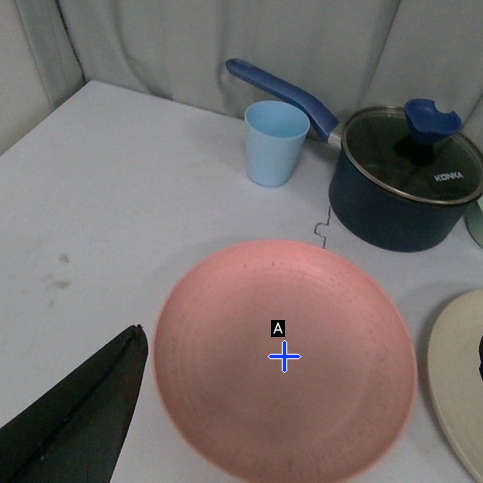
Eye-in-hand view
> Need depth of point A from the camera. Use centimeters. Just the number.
36.8
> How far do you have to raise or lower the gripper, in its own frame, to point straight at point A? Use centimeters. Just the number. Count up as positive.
-20.3
